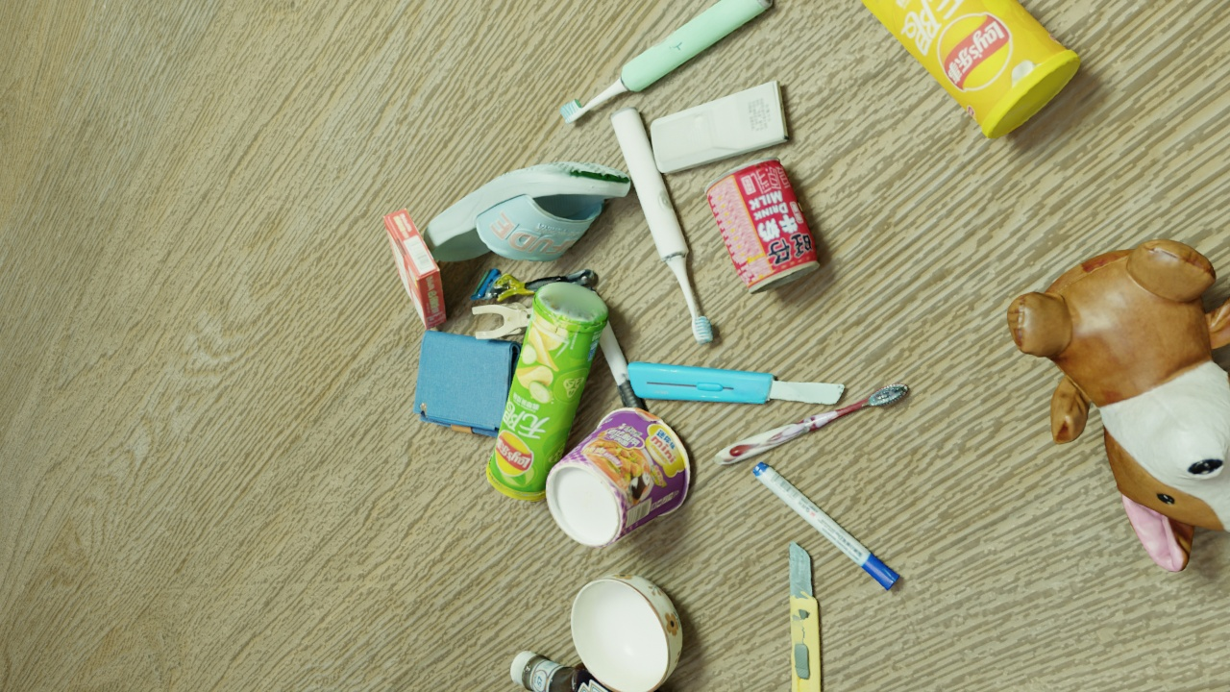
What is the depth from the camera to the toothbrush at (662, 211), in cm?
78.4
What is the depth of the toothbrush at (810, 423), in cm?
73.8
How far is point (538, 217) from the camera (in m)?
0.80
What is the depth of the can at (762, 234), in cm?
70.8
